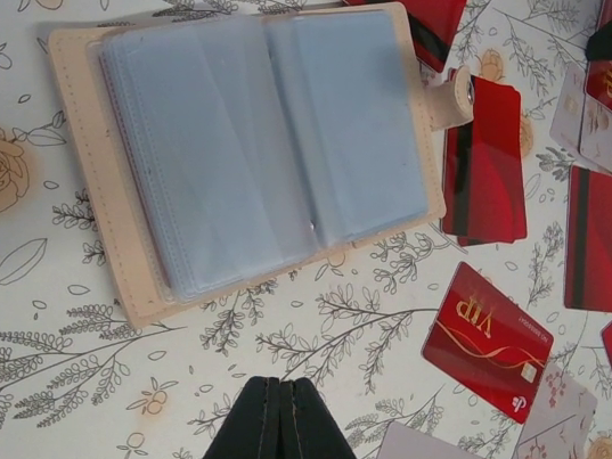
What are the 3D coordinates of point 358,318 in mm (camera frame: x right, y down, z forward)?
(23, 40, 224)

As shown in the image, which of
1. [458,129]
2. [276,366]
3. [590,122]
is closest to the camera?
[276,366]

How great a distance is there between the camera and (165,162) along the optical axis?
170mm

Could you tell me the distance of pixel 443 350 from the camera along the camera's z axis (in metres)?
0.248

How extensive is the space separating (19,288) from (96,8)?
10.2 centimetres

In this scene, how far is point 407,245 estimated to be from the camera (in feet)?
0.788

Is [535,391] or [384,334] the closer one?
[384,334]

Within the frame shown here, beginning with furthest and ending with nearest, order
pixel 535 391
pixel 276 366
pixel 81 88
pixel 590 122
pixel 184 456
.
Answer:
pixel 590 122
pixel 535 391
pixel 276 366
pixel 184 456
pixel 81 88

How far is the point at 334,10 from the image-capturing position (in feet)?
0.705

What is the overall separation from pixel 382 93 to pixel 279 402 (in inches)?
6.86

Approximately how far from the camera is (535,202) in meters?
0.287

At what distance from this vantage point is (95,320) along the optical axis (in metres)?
0.168

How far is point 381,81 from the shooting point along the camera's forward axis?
0.225 m

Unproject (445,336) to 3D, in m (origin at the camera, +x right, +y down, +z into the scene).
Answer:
(0.068, 0.053, 0.249)

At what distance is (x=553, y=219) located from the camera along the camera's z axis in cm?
29.4

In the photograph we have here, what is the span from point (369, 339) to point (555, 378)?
135 millimetres

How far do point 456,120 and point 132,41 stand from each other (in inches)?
5.95

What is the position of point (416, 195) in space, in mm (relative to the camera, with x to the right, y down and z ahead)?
(51, -16, 235)

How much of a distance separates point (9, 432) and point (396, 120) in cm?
19.5

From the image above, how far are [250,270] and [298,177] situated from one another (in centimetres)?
4.4

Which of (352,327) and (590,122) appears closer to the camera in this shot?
(352,327)

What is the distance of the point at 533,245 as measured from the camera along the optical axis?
0.286m
